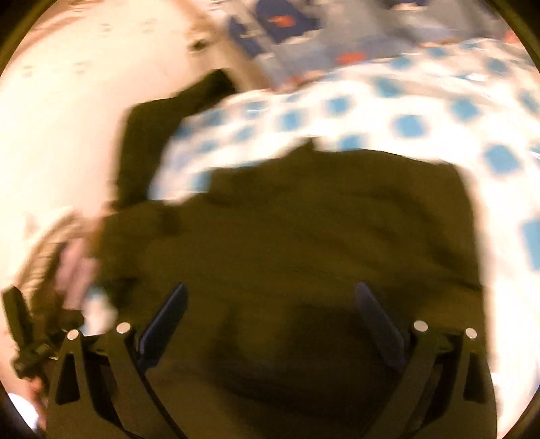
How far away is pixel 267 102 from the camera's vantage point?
18.47 inches

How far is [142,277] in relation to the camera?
0.30m

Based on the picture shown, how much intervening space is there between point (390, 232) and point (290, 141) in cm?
27.7

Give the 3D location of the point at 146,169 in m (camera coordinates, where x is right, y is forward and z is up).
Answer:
(-0.407, 0.570, 0.180)

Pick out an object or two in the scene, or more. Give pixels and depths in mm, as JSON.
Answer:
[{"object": "blue-checked bedspread", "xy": [405, 114], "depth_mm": 239}]

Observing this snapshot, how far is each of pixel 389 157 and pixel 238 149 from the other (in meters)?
0.32

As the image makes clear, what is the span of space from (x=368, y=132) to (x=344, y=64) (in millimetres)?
488

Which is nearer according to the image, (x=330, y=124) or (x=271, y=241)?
(x=271, y=241)

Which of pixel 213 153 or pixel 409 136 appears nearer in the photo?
pixel 409 136

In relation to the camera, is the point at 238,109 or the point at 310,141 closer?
the point at 310,141

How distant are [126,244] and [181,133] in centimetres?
36.6

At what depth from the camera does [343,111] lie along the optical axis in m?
0.32

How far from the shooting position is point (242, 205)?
314mm

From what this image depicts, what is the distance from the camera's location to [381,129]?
260mm

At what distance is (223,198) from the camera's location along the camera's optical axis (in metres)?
0.33

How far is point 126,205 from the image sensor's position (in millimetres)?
552

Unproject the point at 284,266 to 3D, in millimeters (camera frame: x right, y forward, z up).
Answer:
(13, 189, -39)

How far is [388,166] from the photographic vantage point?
182 millimetres
